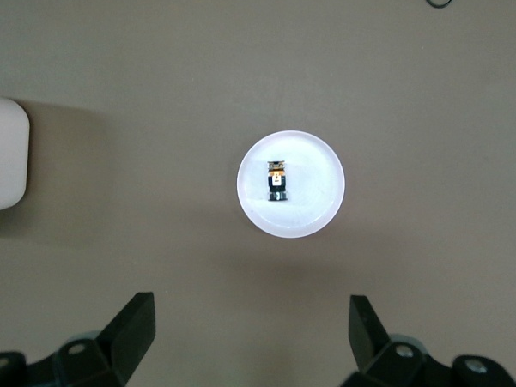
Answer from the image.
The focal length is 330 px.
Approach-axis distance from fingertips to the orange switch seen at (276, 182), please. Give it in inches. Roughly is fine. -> 16 in.
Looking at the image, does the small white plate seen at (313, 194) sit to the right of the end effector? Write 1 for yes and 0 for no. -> 1
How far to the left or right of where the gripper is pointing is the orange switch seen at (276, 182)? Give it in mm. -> Right: 15 mm.
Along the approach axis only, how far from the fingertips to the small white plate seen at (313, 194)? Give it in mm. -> 419 mm.
